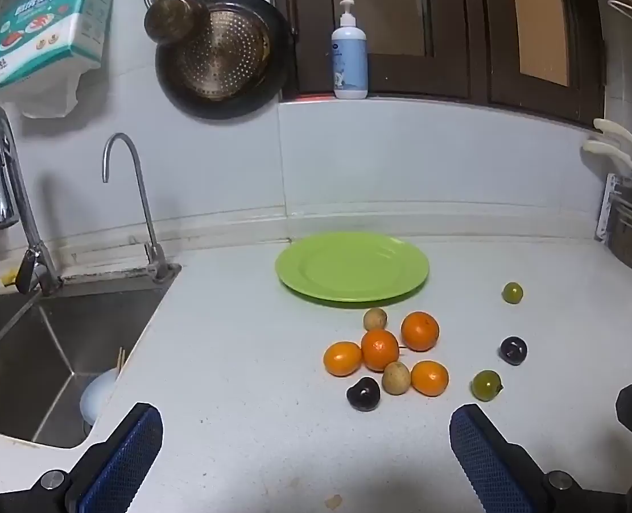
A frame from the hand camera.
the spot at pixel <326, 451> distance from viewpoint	24cm
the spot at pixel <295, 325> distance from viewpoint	40cm
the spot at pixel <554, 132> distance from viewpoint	56cm
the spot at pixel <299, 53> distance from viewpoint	57cm
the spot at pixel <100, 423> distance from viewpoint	26cm
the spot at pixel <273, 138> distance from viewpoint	57cm
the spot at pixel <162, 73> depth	48cm
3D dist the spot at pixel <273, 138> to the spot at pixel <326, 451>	49cm
